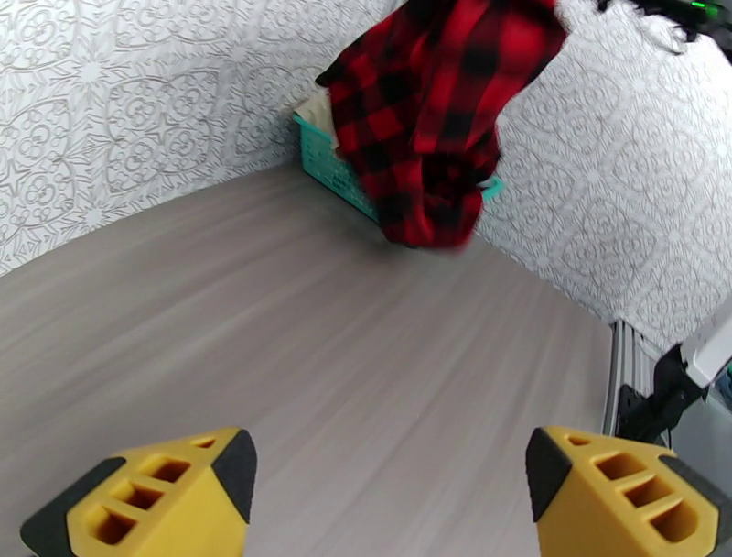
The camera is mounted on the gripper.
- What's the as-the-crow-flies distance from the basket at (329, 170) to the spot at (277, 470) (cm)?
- Roughly 52.8 centimetres.
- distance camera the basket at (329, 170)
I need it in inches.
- Roughly 26.9 inches.
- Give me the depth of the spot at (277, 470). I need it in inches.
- Roughly 11.6 inches.
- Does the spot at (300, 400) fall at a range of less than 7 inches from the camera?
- Nope.
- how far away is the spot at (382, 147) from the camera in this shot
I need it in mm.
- Roughly 427 millimetres.
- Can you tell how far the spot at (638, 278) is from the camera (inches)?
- Roughly 26.3 inches.
